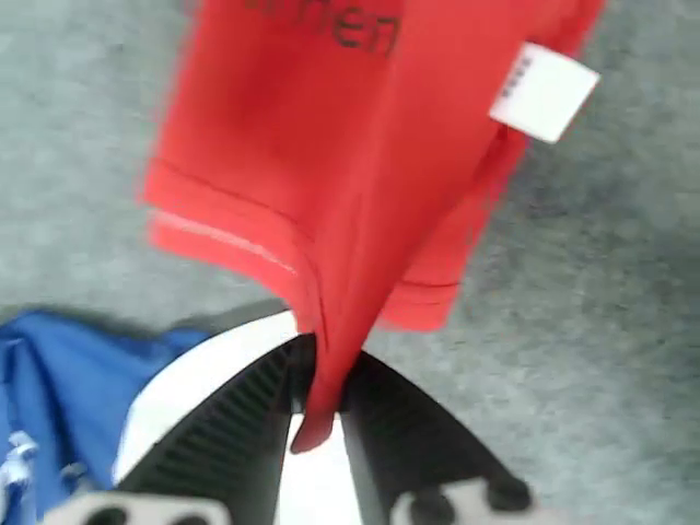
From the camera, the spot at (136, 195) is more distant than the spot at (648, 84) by 4.4 cm.
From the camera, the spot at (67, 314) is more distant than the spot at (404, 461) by 14.1 cm.
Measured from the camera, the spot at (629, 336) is 18.7 cm away.
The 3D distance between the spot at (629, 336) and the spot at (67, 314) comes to 24.0 cm.
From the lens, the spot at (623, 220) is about 17.7 cm away.
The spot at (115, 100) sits 20.0 cm from the camera.
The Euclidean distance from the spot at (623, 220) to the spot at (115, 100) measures 20.0 cm.
